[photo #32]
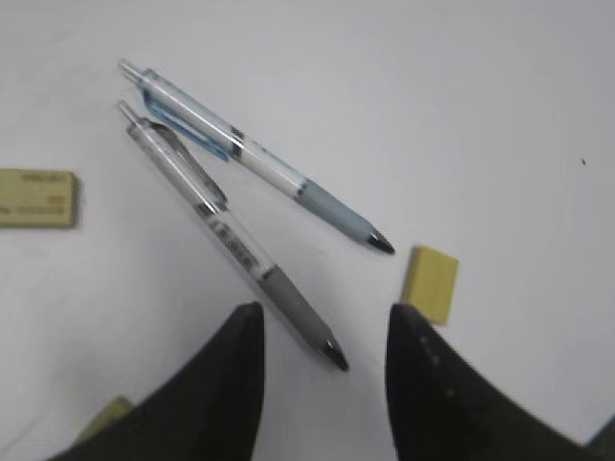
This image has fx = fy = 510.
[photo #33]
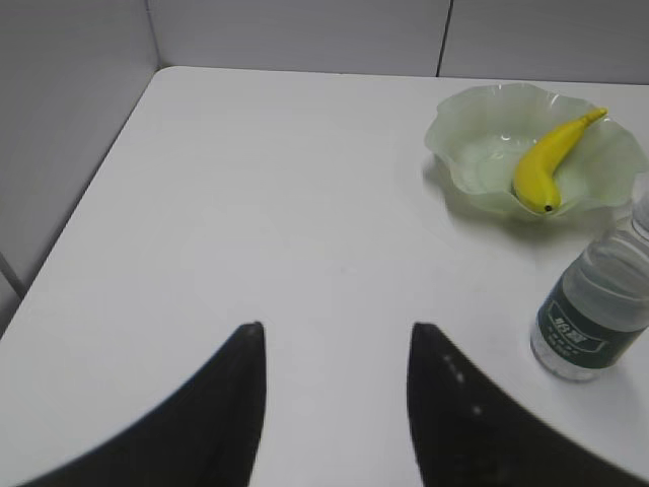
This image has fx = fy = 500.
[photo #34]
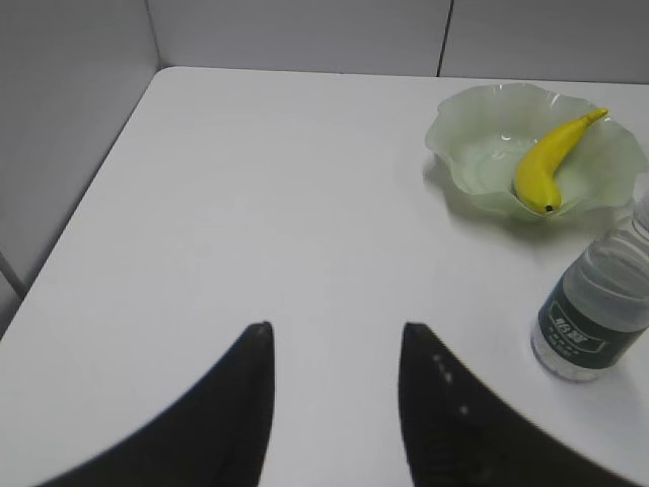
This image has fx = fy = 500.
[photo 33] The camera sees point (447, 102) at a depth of fifty-five centimetres.
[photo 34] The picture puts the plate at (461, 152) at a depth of fifty-seven centimetres.
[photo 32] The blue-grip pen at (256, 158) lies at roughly twenty-three centimetres from the camera.
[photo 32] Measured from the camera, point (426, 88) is twenty-seven centimetres away.
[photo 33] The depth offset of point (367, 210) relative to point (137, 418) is sixteen centimetres.
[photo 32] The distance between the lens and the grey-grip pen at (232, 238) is twenty-two centimetres.
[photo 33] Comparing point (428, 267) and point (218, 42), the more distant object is point (218, 42).
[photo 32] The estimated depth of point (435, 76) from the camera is twenty-seven centimetres.
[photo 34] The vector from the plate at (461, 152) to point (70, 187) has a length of forty-one centimetres.
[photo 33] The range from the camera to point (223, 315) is forty-two centimetres.
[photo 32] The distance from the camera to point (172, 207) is twenty-two centimetres.
